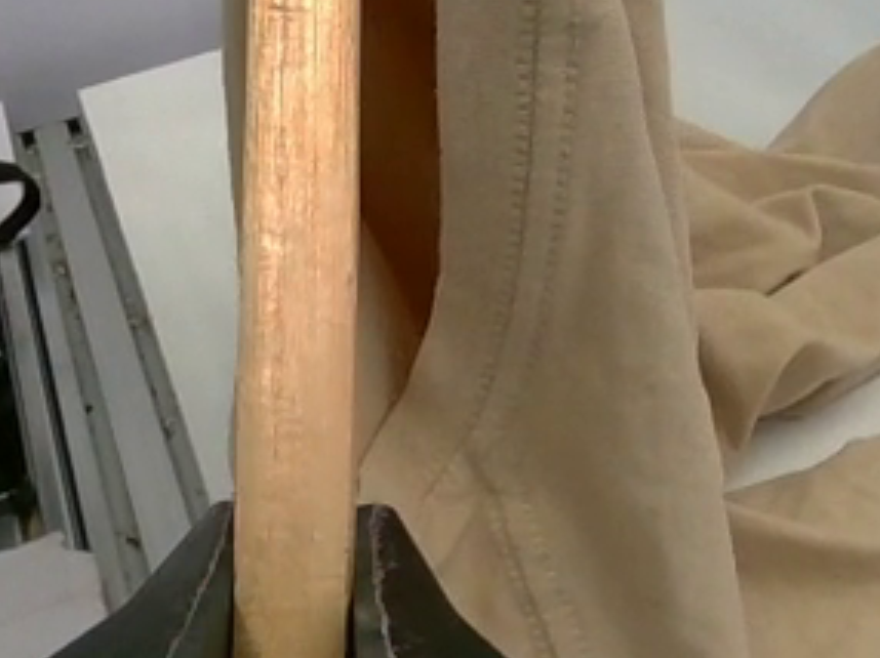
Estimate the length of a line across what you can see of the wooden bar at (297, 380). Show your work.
Real size: about 1.1 cm
Opposite edges: (237, 380), (353, 381)
Size in pixels = sqrt((353 - 237)^2 + (381 - 380)^2) = 116 px
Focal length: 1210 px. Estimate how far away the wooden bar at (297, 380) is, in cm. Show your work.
Depth = focal length * real size / size in pixels = 1210 * 1.1 / 116 = 11.5 cm
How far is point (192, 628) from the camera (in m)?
0.102
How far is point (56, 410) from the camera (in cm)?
52.2
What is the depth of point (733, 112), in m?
0.601
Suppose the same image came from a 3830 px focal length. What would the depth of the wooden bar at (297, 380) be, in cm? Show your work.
Depth = focal length * real size / size in pixels = 3830 * 1.1 / 116 = 36.3 cm
